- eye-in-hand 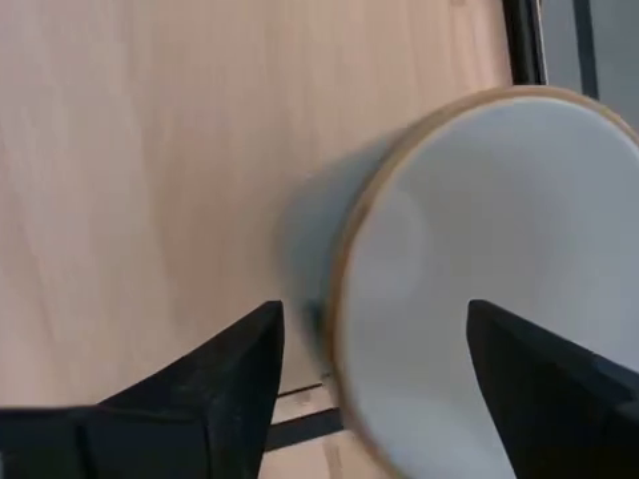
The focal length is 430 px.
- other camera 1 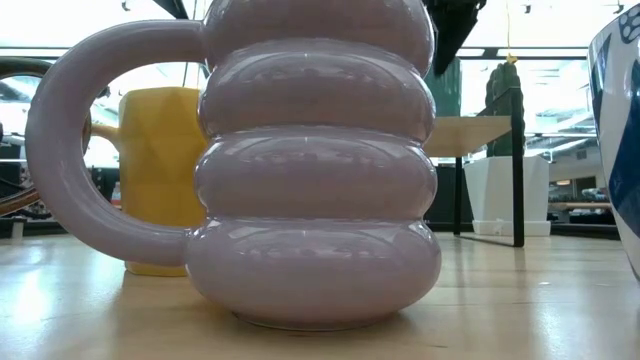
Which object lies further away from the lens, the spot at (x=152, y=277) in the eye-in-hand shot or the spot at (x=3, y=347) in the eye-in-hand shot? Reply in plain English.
Looks like the spot at (x=3, y=347) in the eye-in-hand shot.

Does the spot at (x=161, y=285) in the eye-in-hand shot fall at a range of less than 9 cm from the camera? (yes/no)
No

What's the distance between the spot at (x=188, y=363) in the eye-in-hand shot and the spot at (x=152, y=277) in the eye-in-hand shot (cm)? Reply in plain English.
It comes to 12.2 cm.

